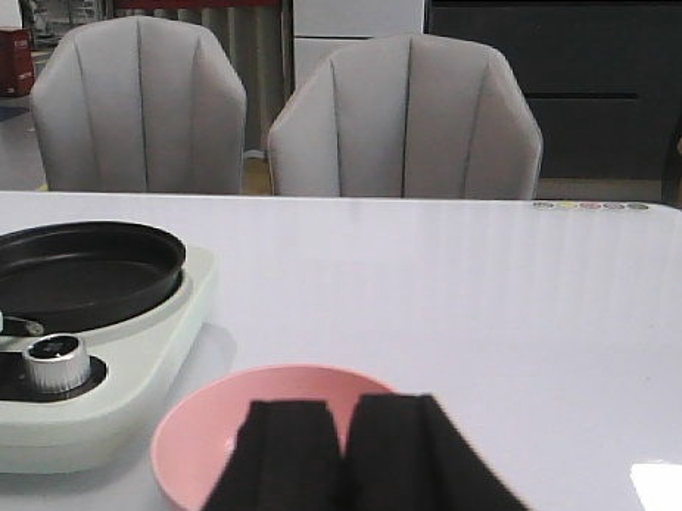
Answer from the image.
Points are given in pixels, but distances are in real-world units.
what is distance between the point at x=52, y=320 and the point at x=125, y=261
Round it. 13 cm
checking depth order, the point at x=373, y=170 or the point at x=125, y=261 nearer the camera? the point at x=125, y=261
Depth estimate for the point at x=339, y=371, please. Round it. 41 cm
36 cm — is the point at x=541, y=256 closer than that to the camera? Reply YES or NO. NO
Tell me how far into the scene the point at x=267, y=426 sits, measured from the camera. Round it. 10 cm
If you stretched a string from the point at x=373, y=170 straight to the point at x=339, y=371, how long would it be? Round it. 99 cm
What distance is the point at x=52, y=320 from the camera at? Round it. 43 cm
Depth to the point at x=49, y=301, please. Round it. 50 cm
